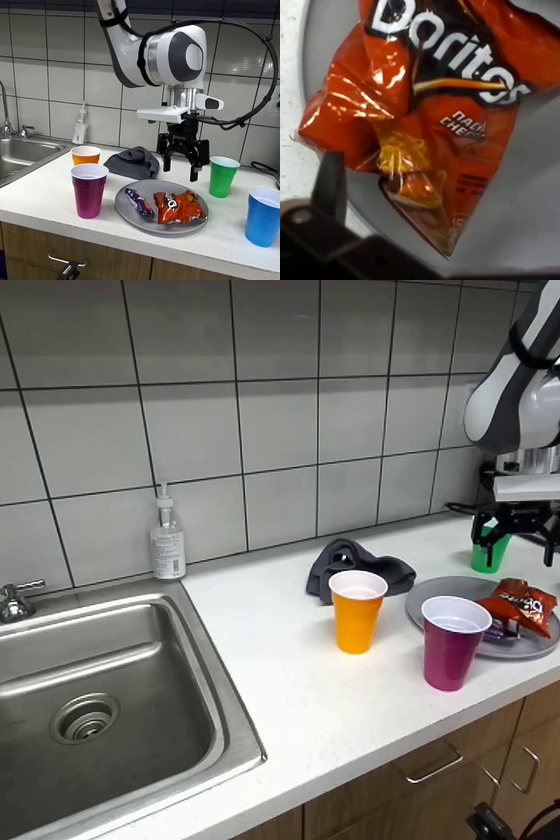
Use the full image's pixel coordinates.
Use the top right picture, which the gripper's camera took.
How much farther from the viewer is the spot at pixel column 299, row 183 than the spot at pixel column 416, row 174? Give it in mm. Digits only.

81

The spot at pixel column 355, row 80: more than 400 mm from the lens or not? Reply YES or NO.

NO

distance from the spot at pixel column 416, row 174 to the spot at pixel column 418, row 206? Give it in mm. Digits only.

18

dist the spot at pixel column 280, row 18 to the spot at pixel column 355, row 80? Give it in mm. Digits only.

82

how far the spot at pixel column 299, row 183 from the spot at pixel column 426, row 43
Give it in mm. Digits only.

144

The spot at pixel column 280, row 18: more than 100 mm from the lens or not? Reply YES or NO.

YES

